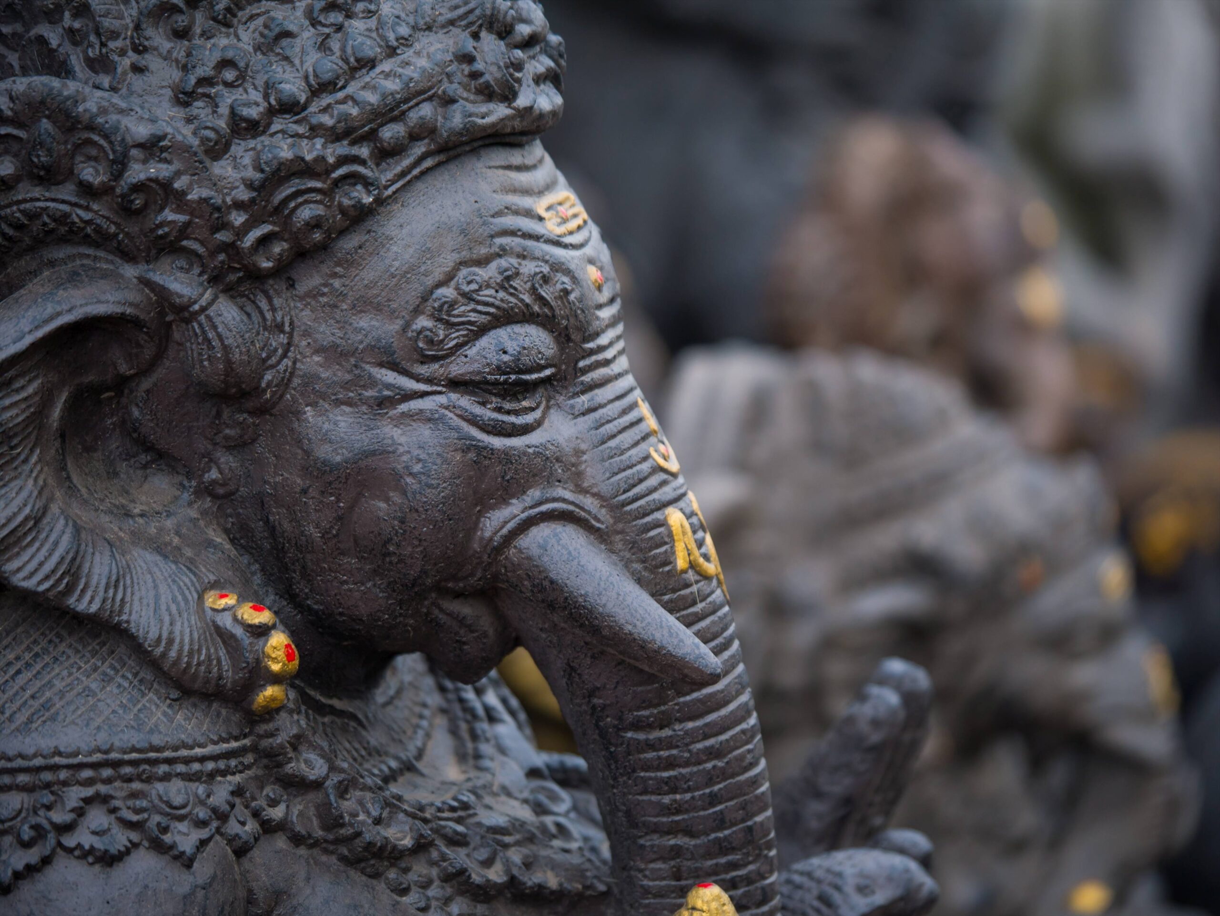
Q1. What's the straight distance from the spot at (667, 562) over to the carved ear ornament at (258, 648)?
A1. roughly 17.1 cm

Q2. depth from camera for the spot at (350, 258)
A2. roughly 84.8 cm

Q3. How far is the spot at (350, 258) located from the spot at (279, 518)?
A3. roughly 11.0 cm

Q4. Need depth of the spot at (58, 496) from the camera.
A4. roughly 83.7 cm

